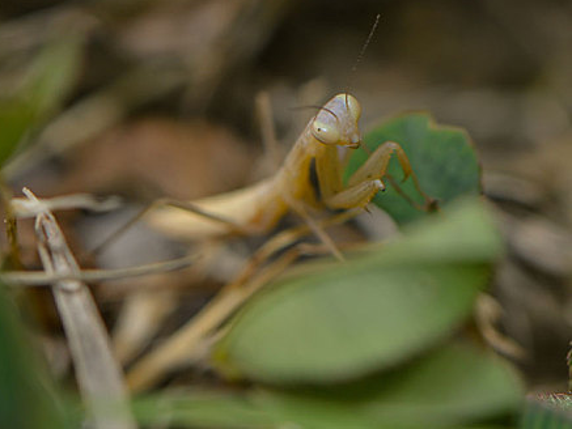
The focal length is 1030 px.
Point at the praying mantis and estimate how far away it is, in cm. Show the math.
Position in the image: (295, 182)
Edges: (156, 229), (394, 143)
Apparent size = √((394 − 156)² + (229 − 143)²) = 253 px
True size ≈ 3.2 cm
Distance = focal length × true size ÷ apparent size = 1030 × 3.2 ÷ 253 = 13.0 cm
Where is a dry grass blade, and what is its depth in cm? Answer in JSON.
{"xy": [101, 274], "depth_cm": 10.5}
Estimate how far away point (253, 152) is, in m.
0.161
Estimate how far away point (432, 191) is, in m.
0.109
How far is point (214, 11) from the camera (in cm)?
17.0
